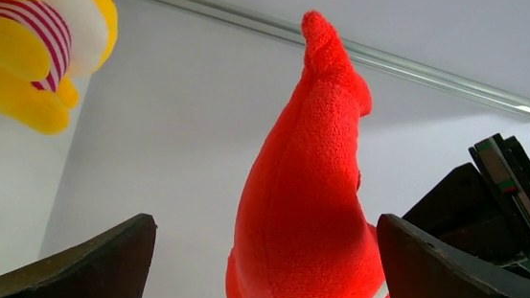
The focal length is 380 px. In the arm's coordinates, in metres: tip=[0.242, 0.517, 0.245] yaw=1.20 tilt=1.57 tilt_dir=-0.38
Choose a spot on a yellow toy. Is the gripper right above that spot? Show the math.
Yellow toy: at (45, 29)
Where the gripper would land: (261, 219)
Gap right in the image ~ -0.083 m
Gap up in the image ~ -0.195 m, ignoring height (the point only appears above the landing spot because of the viewpoint)
Image right, in the arm's axes = (cos(yaw), sin(yaw)) = (cos(1.20), sin(1.20)) = (0.362, 0.932)
Image up, in the arm's axes = (-sin(yaw), cos(yaw)) = (-0.932, 0.362)
Move = gap right * image right + gap up * image up = -0.083 * (0.362, 0.932) + (-0.195) * (-0.932, 0.362) = (0.152, -0.148) m
Goal = tip + move = (0.242, 0.517) + (0.152, -0.148) = (0.394, 0.369) m
Length of the move = sqrt(0.152**2 + (-0.148)**2) = 0.212 m
Lined up (within 0.02 m)? 0.212 >= 0.02, so no
